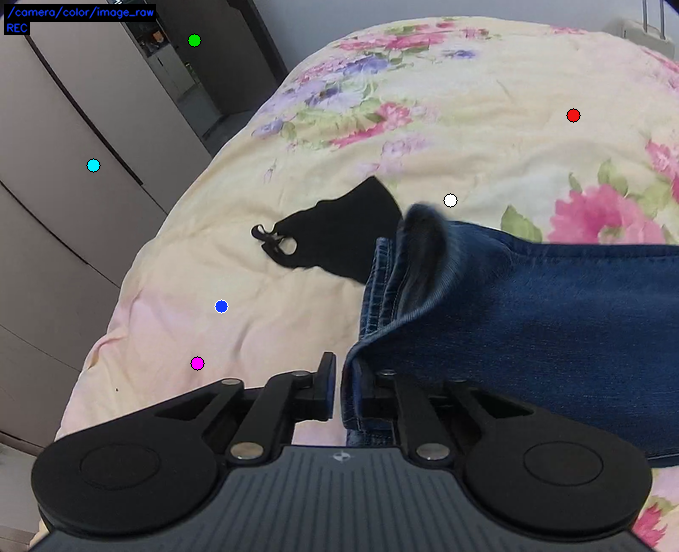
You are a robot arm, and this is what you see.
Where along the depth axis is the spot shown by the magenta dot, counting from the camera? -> The range from the camera to the spot shown by the magenta dot is 25 centimeters.
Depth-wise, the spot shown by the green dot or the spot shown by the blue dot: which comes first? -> For the spot shown by the green dot versus the spot shown by the blue dot, closer to the camera is the spot shown by the blue dot.
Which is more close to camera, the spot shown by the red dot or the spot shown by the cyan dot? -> When the spot shown by the red dot and the spot shown by the cyan dot are compared by distance to the camera, the closer is the spot shown by the red dot.
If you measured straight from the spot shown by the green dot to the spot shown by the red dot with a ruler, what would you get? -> The vector from the spot shown by the green dot to the spot shown by the red dot has a length of 248 centimeters.
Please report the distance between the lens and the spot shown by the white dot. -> The z-distance from the camera to the spot shown by the white dot is 28 centimeters.
